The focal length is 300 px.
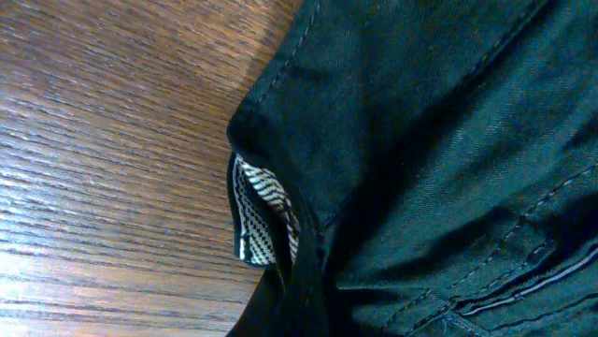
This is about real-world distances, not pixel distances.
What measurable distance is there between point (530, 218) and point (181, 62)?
0.153m

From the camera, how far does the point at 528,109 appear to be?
0.369ft

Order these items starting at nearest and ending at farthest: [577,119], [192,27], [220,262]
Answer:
[192,27], [220,262], [577,119]

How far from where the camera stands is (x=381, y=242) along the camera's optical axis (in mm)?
108

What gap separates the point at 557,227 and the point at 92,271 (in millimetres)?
186

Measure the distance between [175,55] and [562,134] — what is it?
145 mm

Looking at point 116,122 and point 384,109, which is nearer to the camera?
point 116,122

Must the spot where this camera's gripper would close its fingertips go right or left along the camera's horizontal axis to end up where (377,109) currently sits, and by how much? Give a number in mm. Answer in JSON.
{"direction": "right", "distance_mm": 25}

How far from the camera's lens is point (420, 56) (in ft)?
0.307

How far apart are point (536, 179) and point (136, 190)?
0.151m

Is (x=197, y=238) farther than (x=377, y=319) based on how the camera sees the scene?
No

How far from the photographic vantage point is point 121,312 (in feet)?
0.294

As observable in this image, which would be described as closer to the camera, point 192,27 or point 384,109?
point 192,27

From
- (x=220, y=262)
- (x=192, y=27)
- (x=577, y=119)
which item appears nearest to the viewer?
(x=192, y=27)

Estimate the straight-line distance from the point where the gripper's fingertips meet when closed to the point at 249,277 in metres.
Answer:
0.016

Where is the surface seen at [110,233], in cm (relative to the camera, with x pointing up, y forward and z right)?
(-1.7, 8.2, -5.2)

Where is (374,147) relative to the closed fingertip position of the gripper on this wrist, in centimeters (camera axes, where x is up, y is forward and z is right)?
(4.1, 0.5, 2.5)

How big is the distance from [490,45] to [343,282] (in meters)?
0.095

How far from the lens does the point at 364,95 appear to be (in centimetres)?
9.2

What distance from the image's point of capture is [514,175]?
0.121m

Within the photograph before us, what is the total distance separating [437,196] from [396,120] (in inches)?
1.29

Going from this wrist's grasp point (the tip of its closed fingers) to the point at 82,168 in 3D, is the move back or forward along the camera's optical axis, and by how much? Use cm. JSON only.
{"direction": "back", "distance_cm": 1.9}

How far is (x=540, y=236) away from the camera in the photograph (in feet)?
0.454

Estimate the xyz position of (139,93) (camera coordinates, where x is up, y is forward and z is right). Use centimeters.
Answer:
(1.9, 7.5, -4.0)

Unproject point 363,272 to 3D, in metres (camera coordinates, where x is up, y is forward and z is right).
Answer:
(-0.038, 0.111, 0.023)

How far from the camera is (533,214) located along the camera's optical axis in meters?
0.135

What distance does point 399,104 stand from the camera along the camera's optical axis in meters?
0.098
